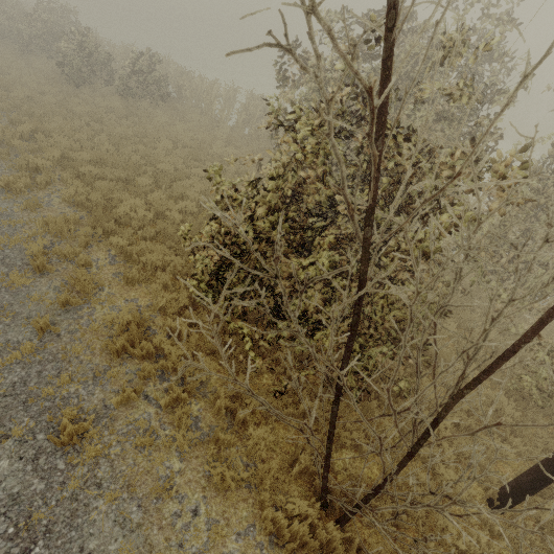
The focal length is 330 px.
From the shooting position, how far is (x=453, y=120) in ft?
24.7

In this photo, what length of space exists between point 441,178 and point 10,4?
34565mm

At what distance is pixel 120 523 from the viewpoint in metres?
4.54

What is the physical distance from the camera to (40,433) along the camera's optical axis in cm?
513

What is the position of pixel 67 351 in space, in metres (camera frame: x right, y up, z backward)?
(-3.91, -1.38, -6.25)

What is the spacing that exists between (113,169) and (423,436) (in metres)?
12.3

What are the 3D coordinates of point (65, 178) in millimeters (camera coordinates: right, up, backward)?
(-6787, 3185, -10552)

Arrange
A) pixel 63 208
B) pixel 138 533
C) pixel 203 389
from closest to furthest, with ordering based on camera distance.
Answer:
pixel 138 533 → pixel 203 389 → pixel 63 208

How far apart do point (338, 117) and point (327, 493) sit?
526 cm

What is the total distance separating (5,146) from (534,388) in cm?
1713

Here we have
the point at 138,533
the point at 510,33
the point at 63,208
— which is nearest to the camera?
the point at 138,533

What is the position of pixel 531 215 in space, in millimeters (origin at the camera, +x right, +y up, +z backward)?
(6197, 1507, -8164)

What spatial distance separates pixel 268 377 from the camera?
274 inches

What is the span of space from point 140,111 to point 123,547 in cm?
1759

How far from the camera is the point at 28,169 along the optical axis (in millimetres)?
10816

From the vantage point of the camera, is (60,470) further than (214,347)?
No

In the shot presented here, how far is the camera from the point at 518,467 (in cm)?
659

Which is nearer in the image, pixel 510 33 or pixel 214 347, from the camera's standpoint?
pixel 214 347

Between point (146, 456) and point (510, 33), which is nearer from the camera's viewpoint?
point (146, 456)

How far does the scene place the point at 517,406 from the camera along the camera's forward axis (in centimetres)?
722
